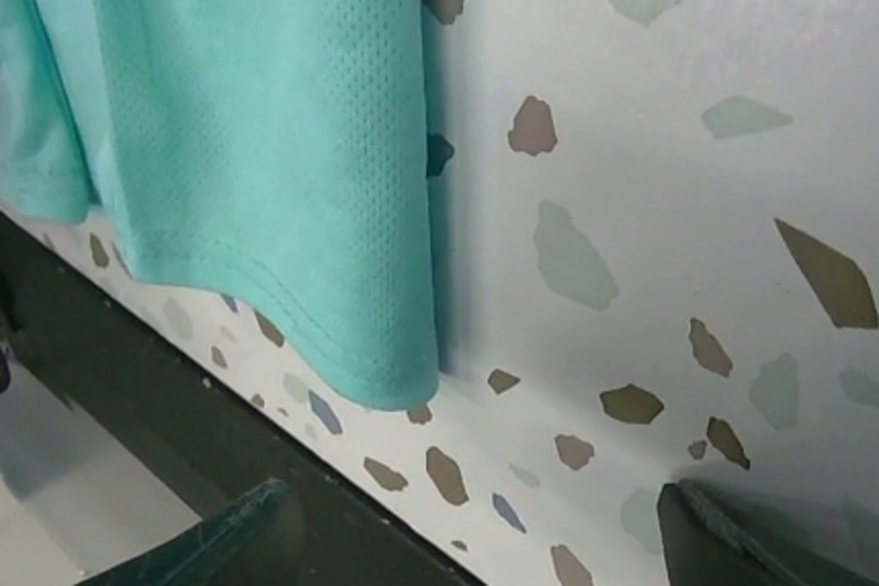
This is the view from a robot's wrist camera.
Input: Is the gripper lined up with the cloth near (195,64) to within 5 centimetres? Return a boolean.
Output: False
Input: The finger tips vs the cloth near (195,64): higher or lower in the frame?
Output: Lower
